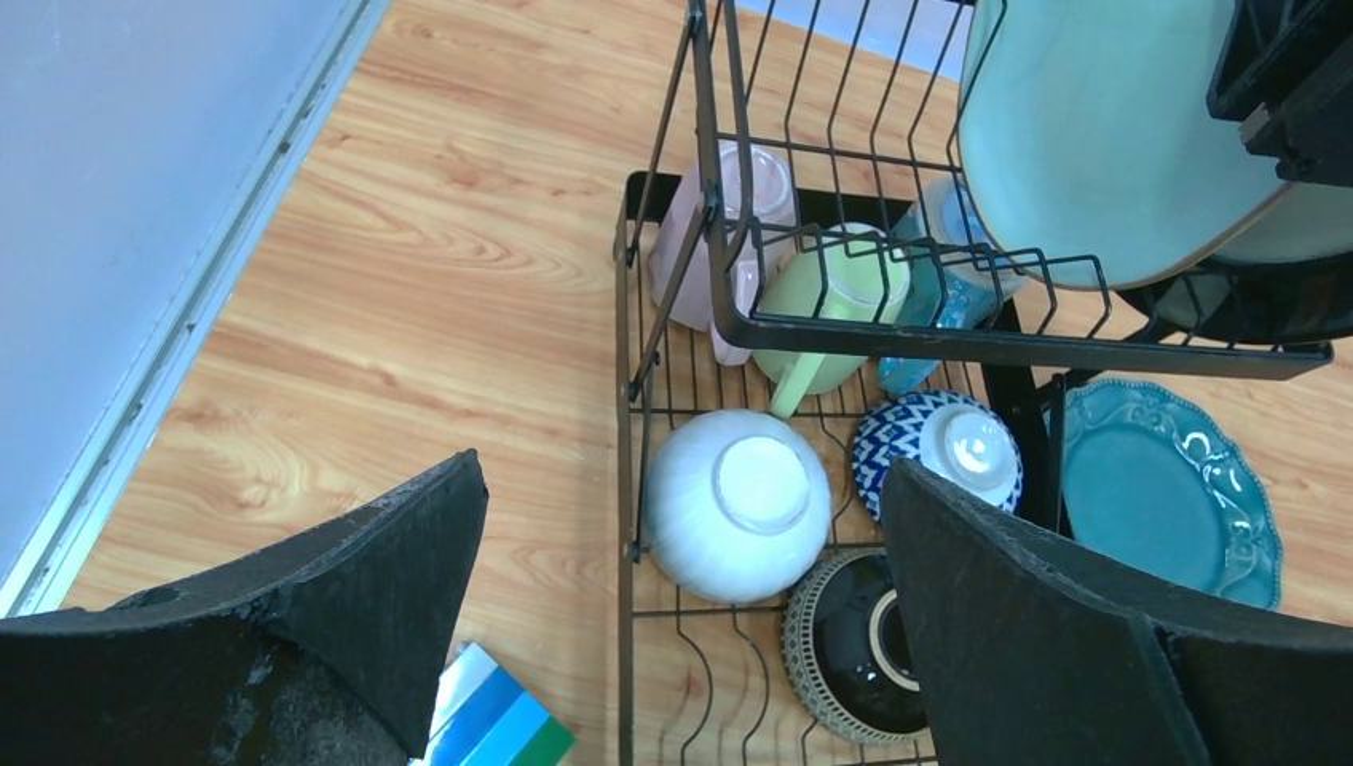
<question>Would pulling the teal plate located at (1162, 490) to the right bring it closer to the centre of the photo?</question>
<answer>no</answer>
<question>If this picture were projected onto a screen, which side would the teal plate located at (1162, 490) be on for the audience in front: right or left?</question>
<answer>right</answer>
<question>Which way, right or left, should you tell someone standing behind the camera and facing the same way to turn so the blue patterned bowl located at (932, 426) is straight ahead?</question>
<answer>right</answer>
